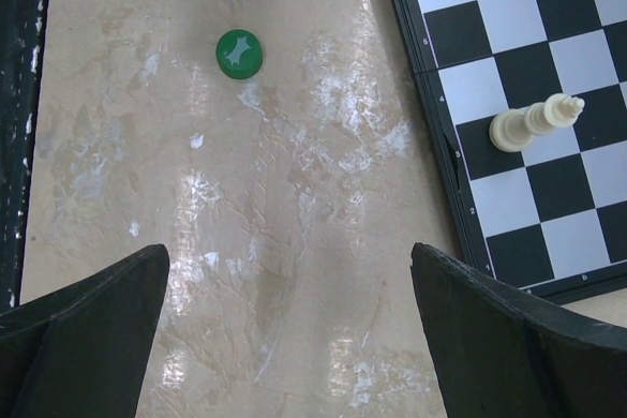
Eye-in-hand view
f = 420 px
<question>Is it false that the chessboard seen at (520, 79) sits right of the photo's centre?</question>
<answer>no</answer>
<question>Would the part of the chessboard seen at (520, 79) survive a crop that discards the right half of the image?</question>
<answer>no</answer>
